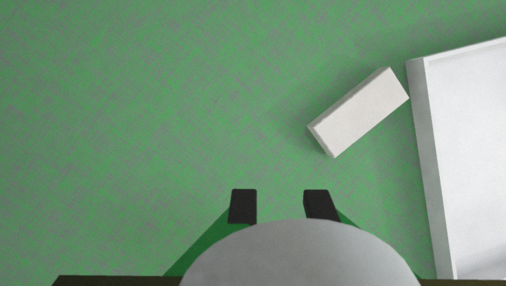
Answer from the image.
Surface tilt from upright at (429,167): 0°
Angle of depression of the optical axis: 78°
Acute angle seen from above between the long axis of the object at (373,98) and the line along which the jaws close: 38°
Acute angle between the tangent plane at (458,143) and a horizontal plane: 0°
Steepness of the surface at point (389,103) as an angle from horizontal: 0°
